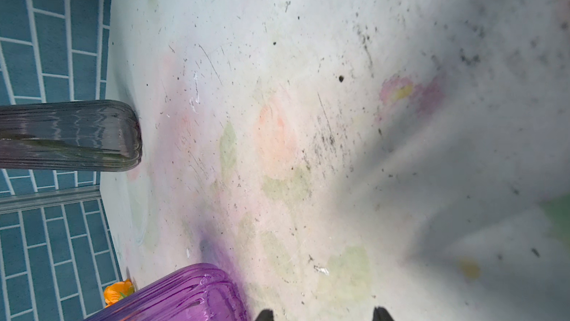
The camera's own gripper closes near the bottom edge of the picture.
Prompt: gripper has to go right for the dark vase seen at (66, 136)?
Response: No

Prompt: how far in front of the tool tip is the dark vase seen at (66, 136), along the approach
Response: 26.4 cm

